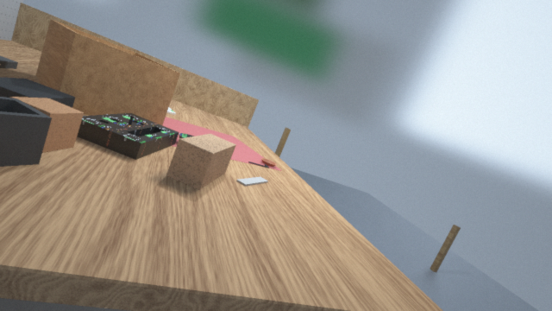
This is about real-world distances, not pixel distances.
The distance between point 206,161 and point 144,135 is 228 mm.
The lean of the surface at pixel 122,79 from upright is 0 deg.
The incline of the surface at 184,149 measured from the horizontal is 90 deg.
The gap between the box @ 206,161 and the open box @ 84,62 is 213 mm.
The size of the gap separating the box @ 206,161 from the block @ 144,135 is 67 mm.
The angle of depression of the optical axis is 9 deg.
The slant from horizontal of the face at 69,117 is 89 deg.
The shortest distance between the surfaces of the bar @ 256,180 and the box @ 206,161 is 34 mm.
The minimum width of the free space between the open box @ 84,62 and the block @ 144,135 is 19 mm.
